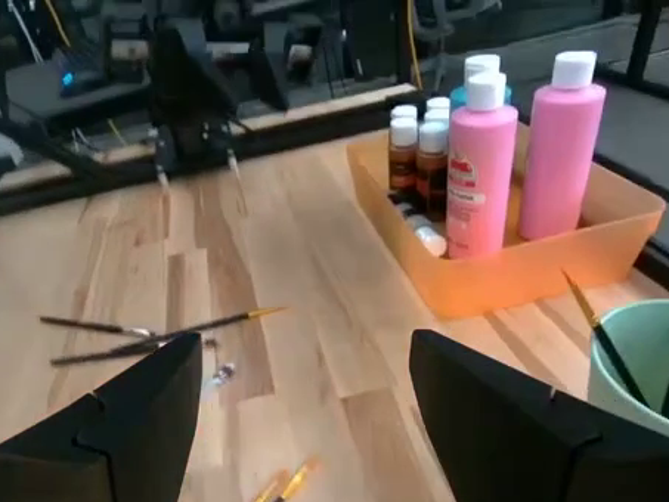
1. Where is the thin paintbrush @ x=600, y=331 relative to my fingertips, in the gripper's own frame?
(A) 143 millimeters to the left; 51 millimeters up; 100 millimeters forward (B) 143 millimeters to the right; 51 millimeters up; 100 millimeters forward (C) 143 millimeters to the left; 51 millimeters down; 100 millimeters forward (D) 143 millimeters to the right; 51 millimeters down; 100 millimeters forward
D
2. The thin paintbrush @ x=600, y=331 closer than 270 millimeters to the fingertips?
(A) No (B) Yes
B
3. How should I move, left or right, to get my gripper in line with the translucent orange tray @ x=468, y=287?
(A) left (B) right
B
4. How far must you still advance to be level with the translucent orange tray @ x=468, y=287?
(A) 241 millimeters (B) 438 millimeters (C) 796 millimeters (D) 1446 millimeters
A
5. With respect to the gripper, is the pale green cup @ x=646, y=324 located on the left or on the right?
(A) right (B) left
A
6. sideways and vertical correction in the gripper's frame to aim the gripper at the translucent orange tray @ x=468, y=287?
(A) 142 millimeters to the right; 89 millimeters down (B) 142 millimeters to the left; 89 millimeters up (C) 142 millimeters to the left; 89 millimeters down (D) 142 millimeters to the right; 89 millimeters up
A
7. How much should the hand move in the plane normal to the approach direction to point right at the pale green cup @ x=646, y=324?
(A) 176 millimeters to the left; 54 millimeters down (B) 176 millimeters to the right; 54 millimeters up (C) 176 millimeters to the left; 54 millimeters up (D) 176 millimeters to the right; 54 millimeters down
D
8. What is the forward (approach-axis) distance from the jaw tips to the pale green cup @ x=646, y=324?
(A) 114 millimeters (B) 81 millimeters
A
